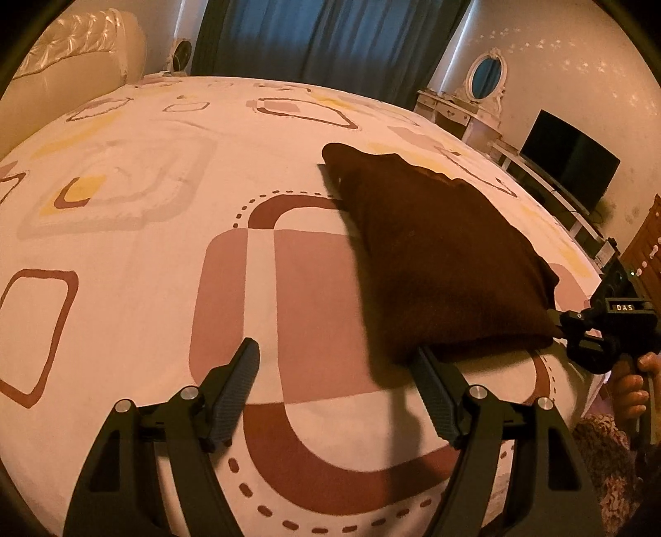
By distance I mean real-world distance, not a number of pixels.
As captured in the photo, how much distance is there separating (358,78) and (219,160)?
113.71 inches

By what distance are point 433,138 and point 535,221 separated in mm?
458

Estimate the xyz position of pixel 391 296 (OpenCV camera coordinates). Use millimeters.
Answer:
(31, 10, 134)

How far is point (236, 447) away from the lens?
0.08 meters

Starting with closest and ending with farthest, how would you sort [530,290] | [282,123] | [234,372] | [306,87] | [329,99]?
1. [234,372]
2. [530,290]
3. [282,123]
4. [329,99]
5. [306,87]

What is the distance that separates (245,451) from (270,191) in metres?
0.20

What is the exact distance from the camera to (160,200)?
168 millimetres

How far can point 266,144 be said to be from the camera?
29.3cm

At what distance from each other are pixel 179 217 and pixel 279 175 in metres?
0.11

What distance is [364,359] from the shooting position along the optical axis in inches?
4.83

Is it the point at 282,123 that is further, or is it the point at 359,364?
the point at 282,123

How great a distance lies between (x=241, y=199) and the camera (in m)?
0.19

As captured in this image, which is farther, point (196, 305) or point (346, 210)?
point (346, 210)

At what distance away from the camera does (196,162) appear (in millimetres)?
222

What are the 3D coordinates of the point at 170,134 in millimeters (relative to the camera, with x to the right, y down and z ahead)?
(-240, -212, 273)

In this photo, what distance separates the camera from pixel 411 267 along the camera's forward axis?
5.31 inches

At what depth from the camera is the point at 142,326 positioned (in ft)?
0.33
